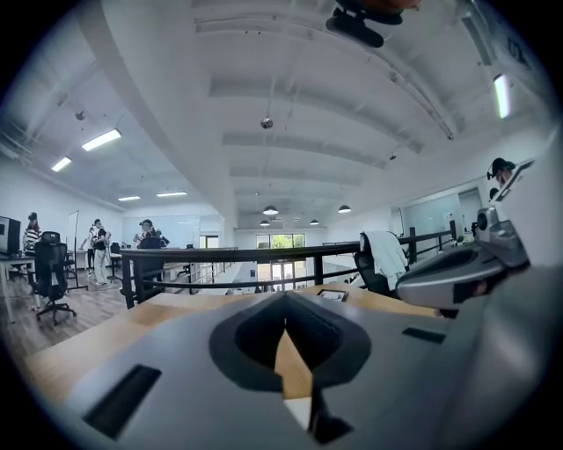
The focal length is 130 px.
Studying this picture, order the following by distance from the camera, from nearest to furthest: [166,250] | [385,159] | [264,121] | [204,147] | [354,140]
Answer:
[166,250], [264,121], [204,147], [354,140], [385,159]

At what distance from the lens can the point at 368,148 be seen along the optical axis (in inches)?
123.97

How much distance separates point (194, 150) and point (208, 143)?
0.634 m

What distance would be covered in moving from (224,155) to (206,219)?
2.414m

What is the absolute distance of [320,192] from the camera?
5419 mm

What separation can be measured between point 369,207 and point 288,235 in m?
3.538

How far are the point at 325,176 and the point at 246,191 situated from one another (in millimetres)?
3050

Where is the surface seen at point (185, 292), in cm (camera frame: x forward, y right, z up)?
(161.9, -142.5, -99.2)

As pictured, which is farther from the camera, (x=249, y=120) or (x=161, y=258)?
(x=249, y=120)

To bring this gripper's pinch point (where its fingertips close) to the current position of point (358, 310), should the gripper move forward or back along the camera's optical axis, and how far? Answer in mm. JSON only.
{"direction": "back", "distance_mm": 48}

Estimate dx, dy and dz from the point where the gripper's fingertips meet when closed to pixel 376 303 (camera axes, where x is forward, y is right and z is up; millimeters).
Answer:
(350, 415, -288)

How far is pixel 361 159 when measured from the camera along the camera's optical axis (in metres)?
3.593

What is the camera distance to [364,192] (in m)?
4.746

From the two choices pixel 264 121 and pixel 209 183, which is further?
pixel 209 183

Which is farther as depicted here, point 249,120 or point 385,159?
point 385,159

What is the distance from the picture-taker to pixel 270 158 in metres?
3.685

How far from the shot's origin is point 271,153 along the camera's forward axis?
3.447 meters

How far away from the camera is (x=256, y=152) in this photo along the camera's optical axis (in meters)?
3.363

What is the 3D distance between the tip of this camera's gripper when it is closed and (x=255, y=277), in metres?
7.397

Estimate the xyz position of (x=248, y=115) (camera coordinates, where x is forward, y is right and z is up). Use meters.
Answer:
(2.241, -0.660, 2.288)

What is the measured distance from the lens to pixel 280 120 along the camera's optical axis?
7.995 ft

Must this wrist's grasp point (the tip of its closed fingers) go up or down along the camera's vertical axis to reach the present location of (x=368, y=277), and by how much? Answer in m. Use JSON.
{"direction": "down", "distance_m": 0.278}

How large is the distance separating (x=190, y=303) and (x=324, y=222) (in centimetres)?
625.2

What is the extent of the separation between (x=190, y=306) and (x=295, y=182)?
4702mm

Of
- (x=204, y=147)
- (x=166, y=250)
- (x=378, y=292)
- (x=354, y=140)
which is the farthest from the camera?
(x=354, y=140)

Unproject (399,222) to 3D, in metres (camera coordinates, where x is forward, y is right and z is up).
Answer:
(4.224, 4.710, 0.131)

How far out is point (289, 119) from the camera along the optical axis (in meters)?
2.395
